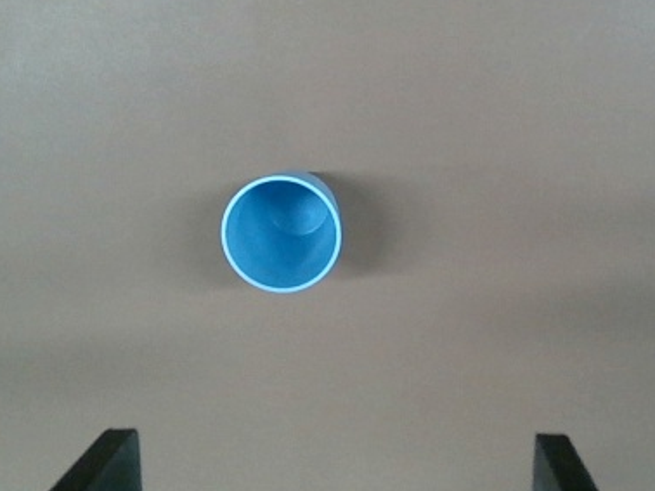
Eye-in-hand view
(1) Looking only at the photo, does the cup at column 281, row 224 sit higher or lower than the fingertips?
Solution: In the photo, the cup at column 281, row 224 appears higher than the fingertips.
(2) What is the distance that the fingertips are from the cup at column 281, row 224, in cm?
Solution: Around 38.8 centimeters, I'd say.
